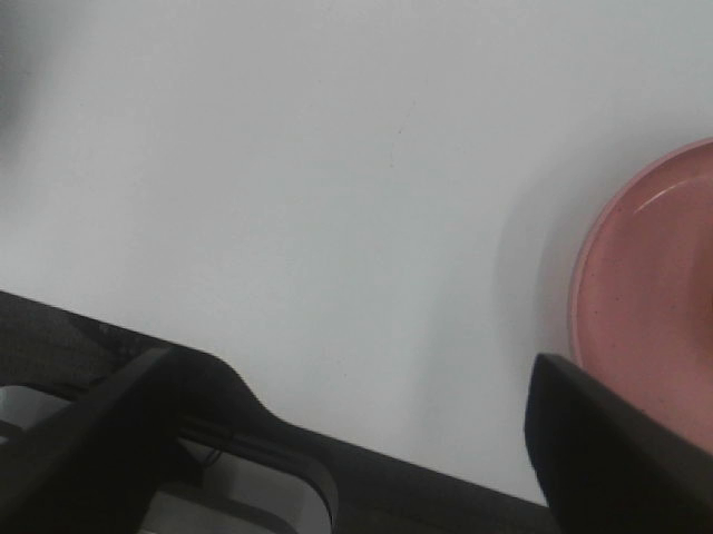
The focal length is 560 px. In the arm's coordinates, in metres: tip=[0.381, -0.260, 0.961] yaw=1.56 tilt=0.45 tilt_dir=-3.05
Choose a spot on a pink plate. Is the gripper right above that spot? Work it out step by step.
Pink plate: at (642, 284)
Going straight down, the gripper lands at: (374, 346)
Error right in the image ~ 0.144 m
Error up in the image ~ 0.036 m
Image right, in the arm's axes = (cos(yaw), sin(yaw)) = (cos(1.56), sin(1.56)) = (0.011, 1.000)
Image up, in the arm's axes = (-sin(yaw), cos(yaw)) = (-1.000, 0.011)
Move = error right * image right + error up * image up = 0.144 * (0.011, 1.000) + 0.036 * (-1.000, 0.011) = (-0.034, 0.144) m
Goal = tip + move = (0.381, -0.260) + (-0.034, 0.144) = (0.347, -0.116) m
Length of the move = sqrt((-0.034)**2 + 0.144**2) = 0.148 m
Lined up (within 0.02 m)? 0.148 >= 0.02, so no
